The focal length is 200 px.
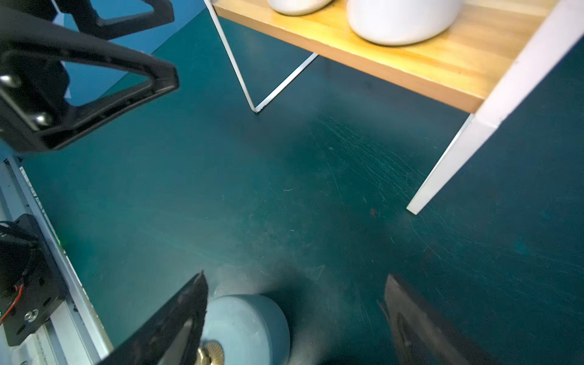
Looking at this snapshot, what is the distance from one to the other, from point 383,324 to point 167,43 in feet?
2.449

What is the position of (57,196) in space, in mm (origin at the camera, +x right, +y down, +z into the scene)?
(-426, 38, 373)

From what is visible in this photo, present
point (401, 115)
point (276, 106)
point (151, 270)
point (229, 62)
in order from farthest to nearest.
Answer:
point (229, 62), point (276, 106), point (401, 115), point (151, 270)

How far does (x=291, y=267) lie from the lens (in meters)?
0.243

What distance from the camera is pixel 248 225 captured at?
277 millimetres

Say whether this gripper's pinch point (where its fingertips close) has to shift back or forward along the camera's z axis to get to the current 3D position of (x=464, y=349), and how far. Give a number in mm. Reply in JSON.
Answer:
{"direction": "back", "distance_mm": 38}

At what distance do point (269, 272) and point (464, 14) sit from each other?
0.280 m

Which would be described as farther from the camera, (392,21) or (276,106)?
(276,106)

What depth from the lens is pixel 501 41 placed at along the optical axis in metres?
0.128

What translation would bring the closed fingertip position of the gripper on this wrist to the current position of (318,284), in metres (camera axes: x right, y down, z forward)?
(0.030, 0.064, 0.134)

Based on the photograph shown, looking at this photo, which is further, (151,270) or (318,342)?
(151,270)

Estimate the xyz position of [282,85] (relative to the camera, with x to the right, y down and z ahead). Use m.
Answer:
(-0.017, -0.159, 0.390)

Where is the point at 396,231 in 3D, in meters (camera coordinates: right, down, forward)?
(0.123, 0.061, 0.239)

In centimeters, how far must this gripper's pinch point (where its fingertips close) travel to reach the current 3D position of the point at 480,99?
13.8

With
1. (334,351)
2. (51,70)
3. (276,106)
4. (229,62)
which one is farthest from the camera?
(229,62)

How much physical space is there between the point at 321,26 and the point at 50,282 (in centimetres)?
45.9

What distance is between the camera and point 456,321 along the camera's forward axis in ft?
0.634

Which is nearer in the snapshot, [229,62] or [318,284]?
[318,284]

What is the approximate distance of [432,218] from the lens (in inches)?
9.36

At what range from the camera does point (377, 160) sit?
285mm

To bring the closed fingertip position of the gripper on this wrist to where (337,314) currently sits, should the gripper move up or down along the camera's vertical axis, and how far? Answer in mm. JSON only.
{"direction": "down", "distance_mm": 85}

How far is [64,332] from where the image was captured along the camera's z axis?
25.9cm

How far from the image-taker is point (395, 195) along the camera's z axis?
0.258 meters

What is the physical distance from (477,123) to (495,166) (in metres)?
0.197

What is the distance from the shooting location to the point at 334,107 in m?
0.345

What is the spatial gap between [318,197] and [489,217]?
191 mm

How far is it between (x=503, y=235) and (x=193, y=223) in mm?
373
